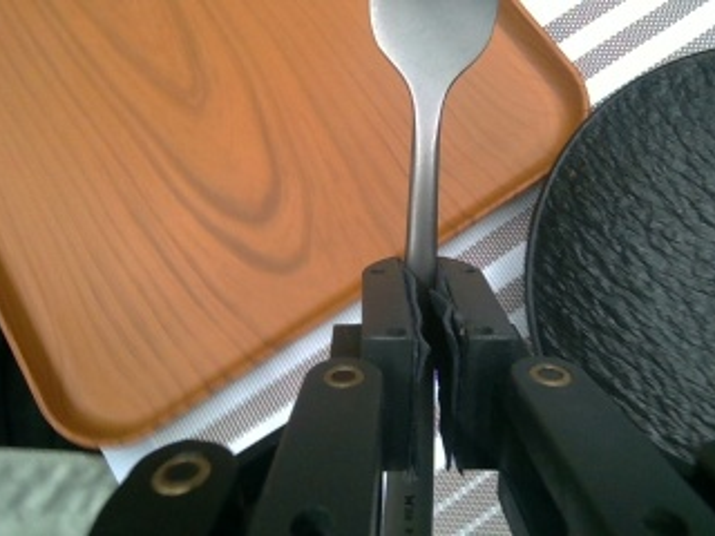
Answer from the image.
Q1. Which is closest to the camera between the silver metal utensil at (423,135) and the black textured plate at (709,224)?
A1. The silver metal utensil.

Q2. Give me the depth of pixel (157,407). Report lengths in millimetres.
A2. 209 mm.

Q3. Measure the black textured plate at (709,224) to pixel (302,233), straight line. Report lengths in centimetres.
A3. 17.3 cm.

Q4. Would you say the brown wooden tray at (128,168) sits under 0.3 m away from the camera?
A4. Yes.

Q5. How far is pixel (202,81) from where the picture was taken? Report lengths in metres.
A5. 0.237 m.

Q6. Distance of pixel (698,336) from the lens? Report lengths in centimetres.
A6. 18.9 cm.

